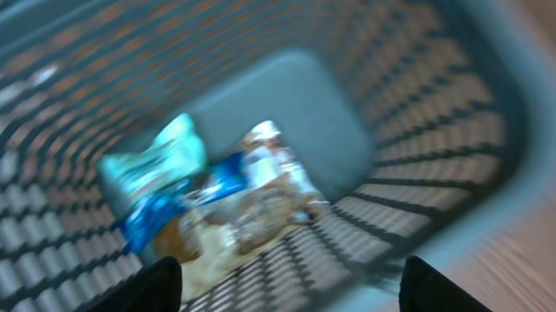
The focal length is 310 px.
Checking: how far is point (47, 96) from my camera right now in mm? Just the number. 286
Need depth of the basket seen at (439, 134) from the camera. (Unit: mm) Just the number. 290
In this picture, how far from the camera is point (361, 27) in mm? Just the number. 323
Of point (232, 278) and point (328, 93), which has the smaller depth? point (232, 278)
